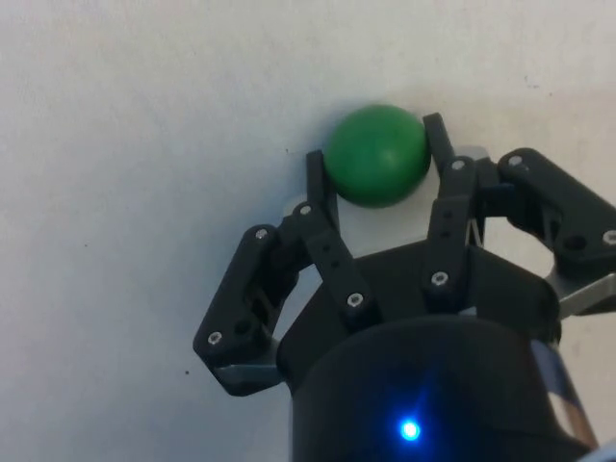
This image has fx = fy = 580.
Depth check: which is nearer the camera, pixel (x=265, y=404) or the ball at (x=377, y=155)? -> the ball at (x=377, y=155)
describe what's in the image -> A black two-fingered robot gripper with a glowing blue light has a rounded green object between its fingertips, over a pale surface.
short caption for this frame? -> Gripper holding a green object
As seen in the photo, which lies farther from the camera: pixel (x=212, y=47) or pixel (x=424, y=215)? -> pixel (x=424, y=215)
What's the depth to pixel (x=131, y=216) (meters)? -> 0.287 m
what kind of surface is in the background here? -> A plain, pale whitish surface with a few small dark specks.
